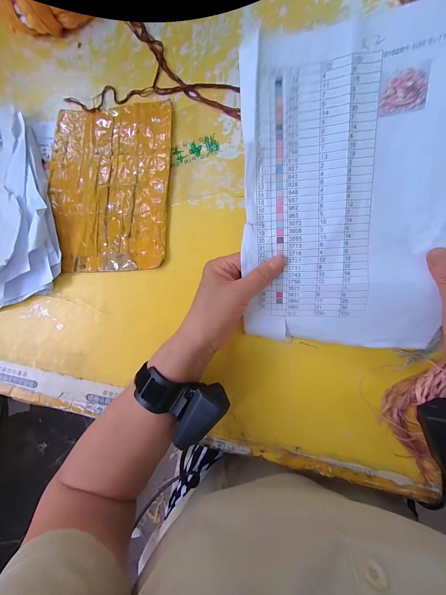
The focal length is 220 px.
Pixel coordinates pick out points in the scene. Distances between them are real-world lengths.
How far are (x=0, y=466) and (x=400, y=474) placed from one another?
4.588ft

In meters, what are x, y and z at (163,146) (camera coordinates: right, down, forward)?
(-0.092, -0.232, 0.339)

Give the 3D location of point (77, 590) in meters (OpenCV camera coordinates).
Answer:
(-0.090, 0.180, 0.136)

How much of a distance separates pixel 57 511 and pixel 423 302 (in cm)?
40.2

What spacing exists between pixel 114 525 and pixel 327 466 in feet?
0.752

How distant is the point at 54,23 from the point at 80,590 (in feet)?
2.367

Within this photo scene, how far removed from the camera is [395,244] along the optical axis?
217 mm

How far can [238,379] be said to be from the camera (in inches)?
11.26

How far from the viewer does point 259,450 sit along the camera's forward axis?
0.267 metres

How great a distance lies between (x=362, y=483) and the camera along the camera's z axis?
254 mm

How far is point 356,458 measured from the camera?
260 millimetres

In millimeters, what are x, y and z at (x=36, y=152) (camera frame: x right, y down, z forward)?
(-305, -237, 362)

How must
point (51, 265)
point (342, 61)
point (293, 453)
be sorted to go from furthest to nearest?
point (51, 265)
point (293, 453)
point (342, 61)

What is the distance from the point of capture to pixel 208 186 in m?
0.328

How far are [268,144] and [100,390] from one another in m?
0.346

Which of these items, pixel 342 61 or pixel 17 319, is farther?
pixel 17 319

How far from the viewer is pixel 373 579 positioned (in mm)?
140

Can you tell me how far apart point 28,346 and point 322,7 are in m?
0.686

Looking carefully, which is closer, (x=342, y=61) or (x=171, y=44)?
(x=342, y=61)

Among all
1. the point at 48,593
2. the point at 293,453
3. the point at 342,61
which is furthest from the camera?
the point at 293,453

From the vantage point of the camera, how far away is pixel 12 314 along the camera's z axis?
1.039ft

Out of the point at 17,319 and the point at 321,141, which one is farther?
the point at 17,319

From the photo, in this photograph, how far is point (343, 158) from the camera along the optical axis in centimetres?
20.5
